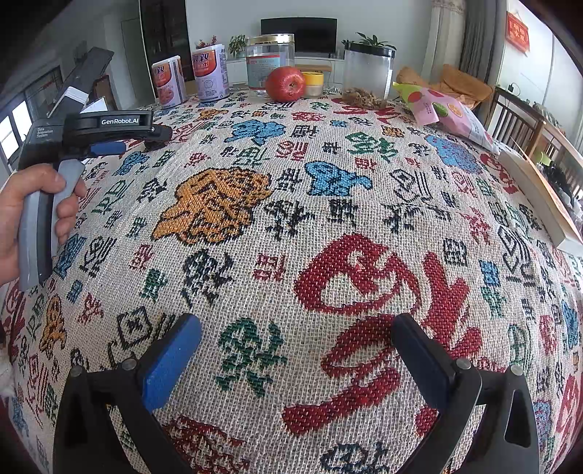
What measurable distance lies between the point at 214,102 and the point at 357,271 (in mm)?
398

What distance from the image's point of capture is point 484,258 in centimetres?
12.8

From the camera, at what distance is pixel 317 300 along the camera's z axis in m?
0.117

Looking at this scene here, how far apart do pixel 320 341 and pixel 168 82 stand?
0.519 m

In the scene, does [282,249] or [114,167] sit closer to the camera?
[282,249]

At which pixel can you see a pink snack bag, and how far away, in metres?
(443, 109), 0.239 metres

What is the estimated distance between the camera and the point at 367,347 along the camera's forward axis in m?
0.101

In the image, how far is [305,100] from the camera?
0.317m

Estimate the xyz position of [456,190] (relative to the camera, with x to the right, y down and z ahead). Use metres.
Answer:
(0.164, -0.061, 0.178)

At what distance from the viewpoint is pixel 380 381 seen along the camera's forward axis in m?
0.090

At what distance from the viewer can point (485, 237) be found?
0.132 meters

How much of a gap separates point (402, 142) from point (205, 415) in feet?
1.027

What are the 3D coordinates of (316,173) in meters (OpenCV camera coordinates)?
(0.018, -0.066, 0.183)

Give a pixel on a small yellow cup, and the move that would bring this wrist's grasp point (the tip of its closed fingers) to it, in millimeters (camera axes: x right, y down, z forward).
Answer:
(313, 83), offset (31, -321, 175)

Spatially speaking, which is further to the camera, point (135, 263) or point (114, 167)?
point (114, 167)

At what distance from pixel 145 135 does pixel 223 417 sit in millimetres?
230

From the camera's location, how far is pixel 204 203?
0.163 meters

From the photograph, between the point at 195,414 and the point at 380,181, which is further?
the point at 380,181

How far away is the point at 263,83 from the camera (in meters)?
0.310
